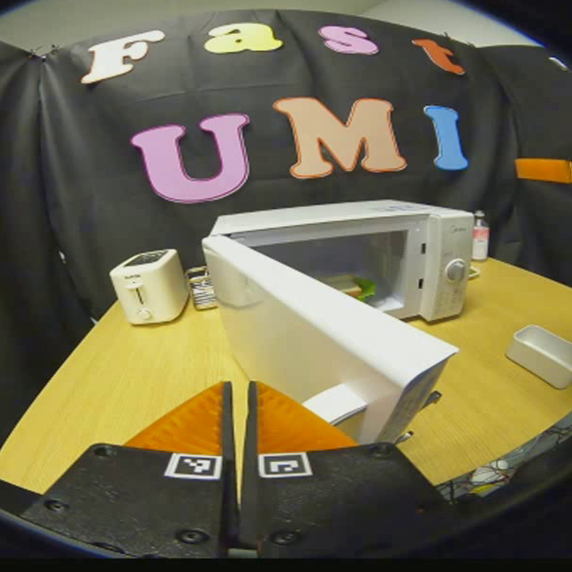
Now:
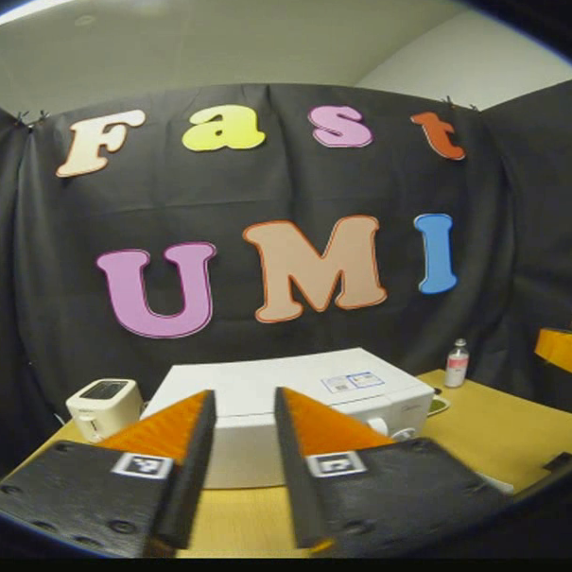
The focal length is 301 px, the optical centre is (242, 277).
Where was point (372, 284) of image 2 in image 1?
[392, 152]
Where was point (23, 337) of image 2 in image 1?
[55, 227]
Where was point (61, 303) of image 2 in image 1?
[97, 185]
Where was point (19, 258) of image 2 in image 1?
[50, 152]
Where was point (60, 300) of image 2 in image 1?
[95, 182]
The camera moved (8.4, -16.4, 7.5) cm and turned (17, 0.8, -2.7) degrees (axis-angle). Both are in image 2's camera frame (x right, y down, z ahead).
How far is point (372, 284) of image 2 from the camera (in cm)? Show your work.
Match in image 1: (392, 152)
Lens distortion: too large to triangulate
Estimated depth ≈ 75.5 cm
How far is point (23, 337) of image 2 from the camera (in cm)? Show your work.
Match in image 1: (55, 227)
Lens distortion: too large to triangulate
Estimated depth ≈ 70.2 cm
